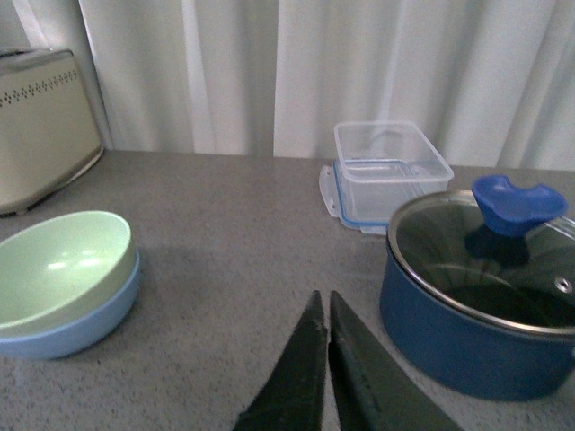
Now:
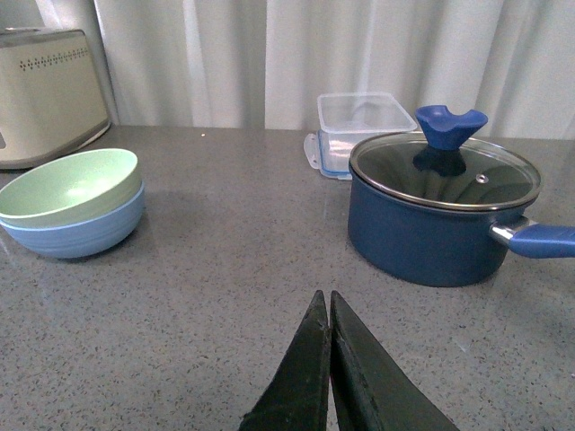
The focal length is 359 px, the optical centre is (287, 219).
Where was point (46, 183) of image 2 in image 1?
[22, 256]
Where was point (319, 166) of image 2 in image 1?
[338, 213]
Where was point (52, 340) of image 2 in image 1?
out of view
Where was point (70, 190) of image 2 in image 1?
[52, 259]
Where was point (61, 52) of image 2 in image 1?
[46, 78]
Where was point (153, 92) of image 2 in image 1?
[150, 116]
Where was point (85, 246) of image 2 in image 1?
[68, 349]
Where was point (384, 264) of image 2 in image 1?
[430, 370]
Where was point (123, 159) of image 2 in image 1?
[115, 228]
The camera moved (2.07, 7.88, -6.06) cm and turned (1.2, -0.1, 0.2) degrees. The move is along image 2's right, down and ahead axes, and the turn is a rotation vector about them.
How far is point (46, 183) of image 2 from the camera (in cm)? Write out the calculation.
Match in image 1: (22, 256)
Lens distortion: small
With the camera's turn undone = (22, 256) rotated by (-1.2, 0.1, -0.2) degrees = (22, 264)
Parallax in y = 264 − 183 = 81 px
Pixels from centre = 264 − 219 = 45 px
Depth = (focal length × move down − pixels from centre × move ahead) / parallax = (359 × 7.88 − 45 × (-6.06)) / 81 = (2828.92 − (-272.7)) / 81 = 3101.62 / 81 = 38.3 cm
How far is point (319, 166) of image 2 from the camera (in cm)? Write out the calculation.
Match in image 1: (338, 213)
Lens distortion: small
With the camera's turn undone = (338, 213) rotated by (-1.2, 0.1, -0.2) degrees = (339, 220)
Parallax in y = 220 − 166 = 54 px
Pixels from centre = 220 − 219 = 1 px
Depth = (focal length × move down − pixels from centre × move ahead) / parallax = (359 × 7.88 − 1 × (-6.06)) / 54 = (2828.92 − (-6.06)) / 54 = 2834.98 / 54 = 52.5 cm
